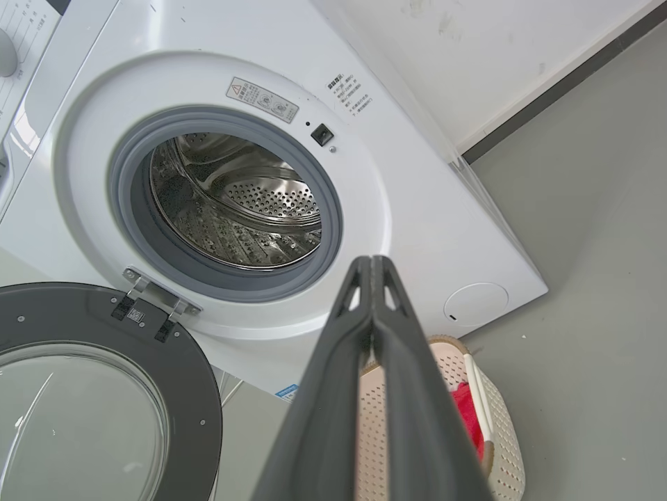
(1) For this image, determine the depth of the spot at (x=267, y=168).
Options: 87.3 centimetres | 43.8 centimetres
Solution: 87.3 centimetres
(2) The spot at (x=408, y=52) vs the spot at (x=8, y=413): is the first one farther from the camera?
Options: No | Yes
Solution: Yes
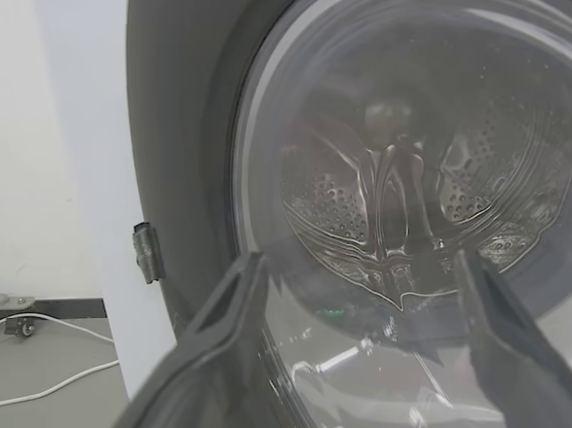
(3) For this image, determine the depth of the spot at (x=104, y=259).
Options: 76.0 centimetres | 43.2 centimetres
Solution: 43.2 centimetres
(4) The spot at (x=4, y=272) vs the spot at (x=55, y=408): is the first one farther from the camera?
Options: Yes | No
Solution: Yes
